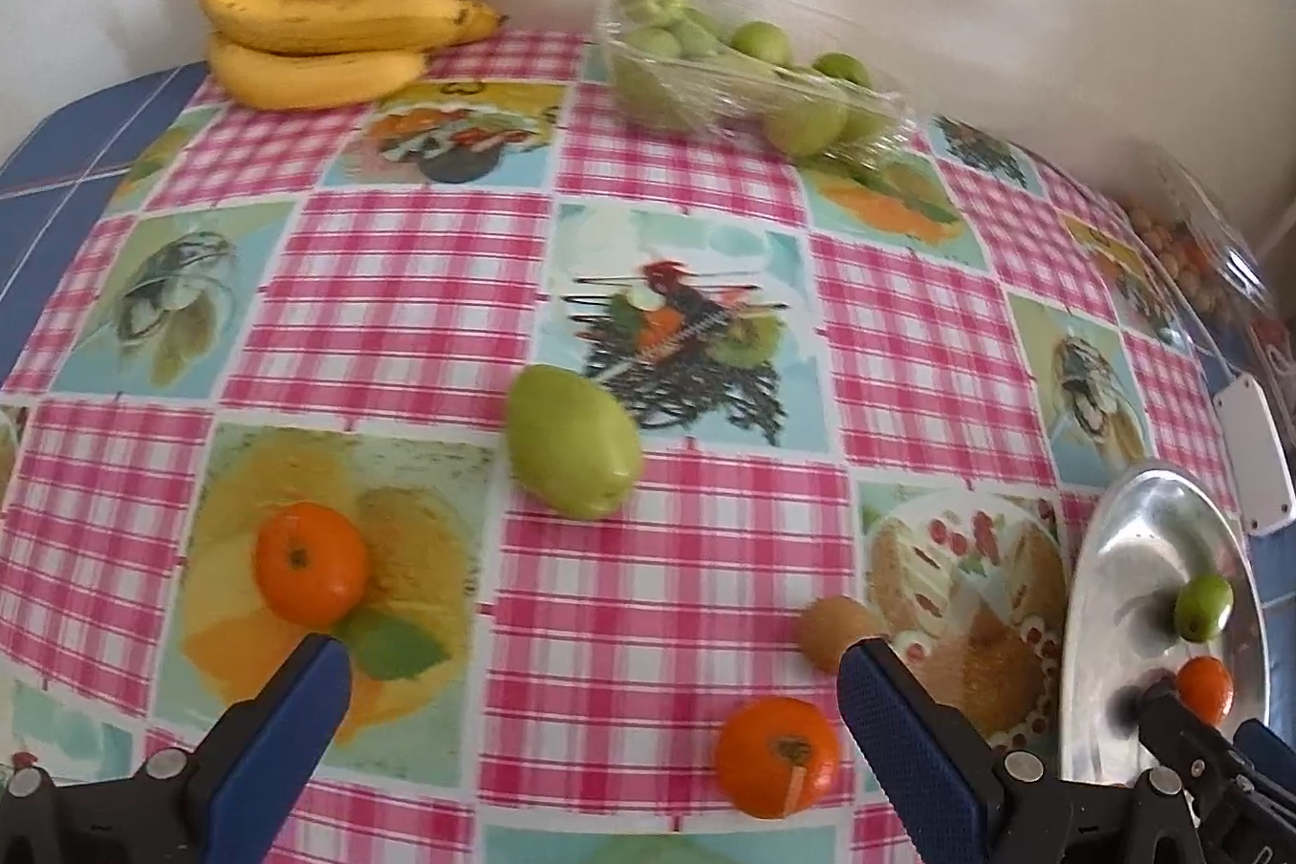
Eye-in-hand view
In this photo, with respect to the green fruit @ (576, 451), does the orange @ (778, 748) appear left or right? right
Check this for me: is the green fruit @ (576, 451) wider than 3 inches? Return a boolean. false
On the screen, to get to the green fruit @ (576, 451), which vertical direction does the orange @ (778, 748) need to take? up
